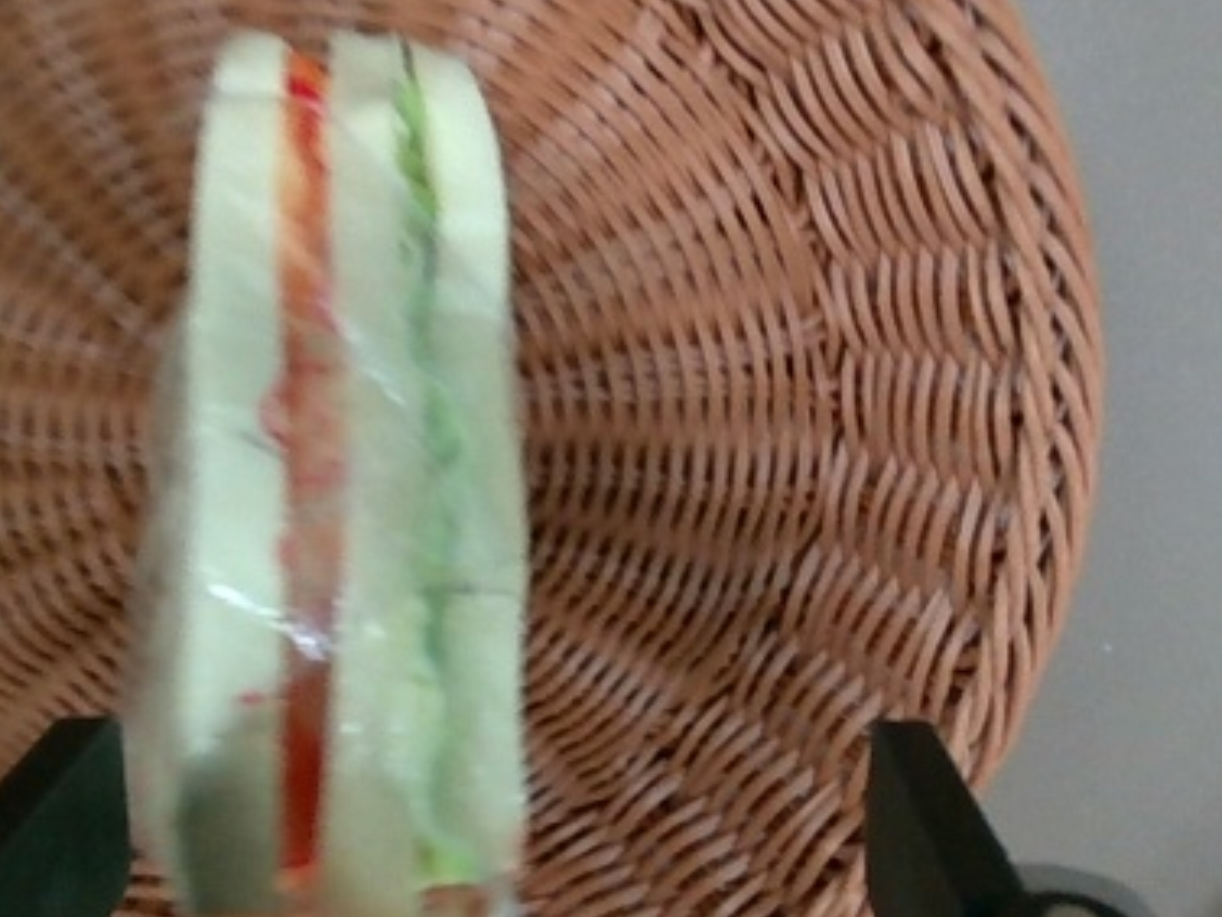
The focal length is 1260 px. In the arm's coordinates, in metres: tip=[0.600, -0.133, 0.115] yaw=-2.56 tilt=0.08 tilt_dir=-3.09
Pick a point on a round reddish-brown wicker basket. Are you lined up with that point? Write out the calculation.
Round reddish-brown wicker basket: pixel (820, 356)
Spot straight below the gripper: (506, 698)
Gap right in the picture ~ 0.066 m
Gap up in the picture ~ 0.026 m
Picture right, in the arm's axes = (cos(yaw), sin(yaw)) = (cos(-2.56), sin(-2.56)) = (-0.836, -0.549)
Picture up, in the arm's axes = (-sin(yaw), cos(yaw)) = (0.549, -0.836)
Move = gap right * picture right + gap up * picture up = 0.066 * (-0.836, -0.549) + 0.026 * (0.549, -0.836) = (-0.041, -0.058) m
Goal = tip + move = (0.600, -0.133) + (-0.041, -0.058) = (0.559, -0.191) m
Length of the move = sqrt((-0.041)**2 + (-0.058)**2) = 0.071 m
Lined up (within 0.02 m)? 0.071 >= 0.02, so no
